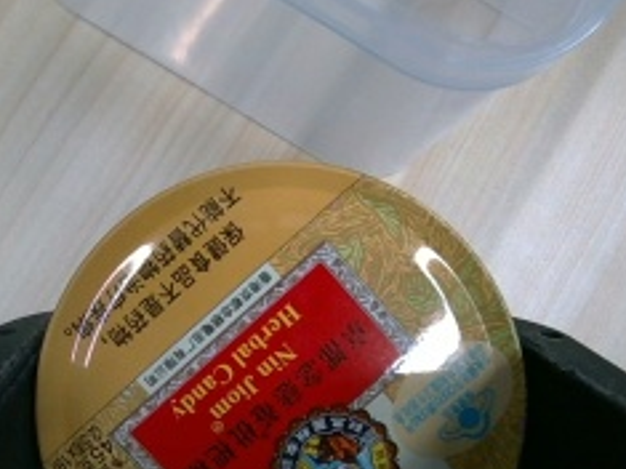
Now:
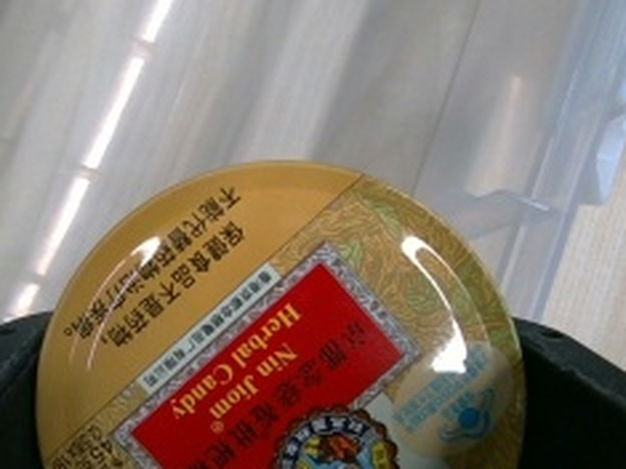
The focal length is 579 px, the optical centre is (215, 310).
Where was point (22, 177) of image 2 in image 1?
out of view
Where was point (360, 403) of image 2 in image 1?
moved
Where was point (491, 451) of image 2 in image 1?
on the gripper
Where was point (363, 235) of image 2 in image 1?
moved
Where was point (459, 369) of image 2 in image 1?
moved
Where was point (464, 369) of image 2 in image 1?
moved
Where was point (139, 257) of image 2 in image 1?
moved
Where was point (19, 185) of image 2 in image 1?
out of view
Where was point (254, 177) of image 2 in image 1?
moved
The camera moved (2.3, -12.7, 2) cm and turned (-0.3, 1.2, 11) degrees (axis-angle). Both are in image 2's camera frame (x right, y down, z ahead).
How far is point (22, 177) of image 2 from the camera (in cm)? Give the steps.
Match in image 1: out of view, so can't triangulate
Depth by eye ≈ 21.9 cm
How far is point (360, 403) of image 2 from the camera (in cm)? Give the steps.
Match in image 1: it moved, so can't triangulate
Depth by eye ≈ 7.7 cm
